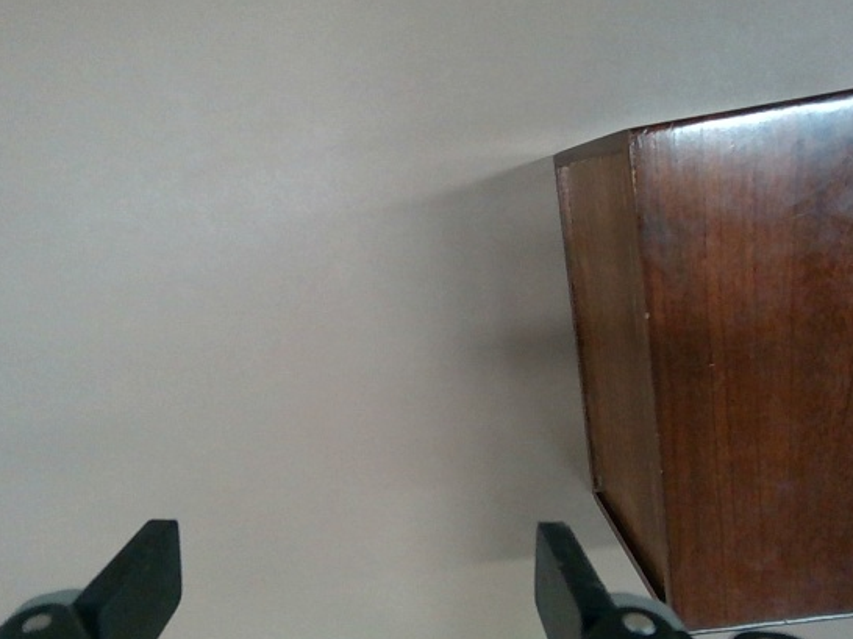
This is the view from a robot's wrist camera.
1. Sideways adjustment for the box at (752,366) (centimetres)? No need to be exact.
24 centimetres right, approximately.
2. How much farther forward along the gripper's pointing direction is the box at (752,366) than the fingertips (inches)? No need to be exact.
That'd be 9 inches.
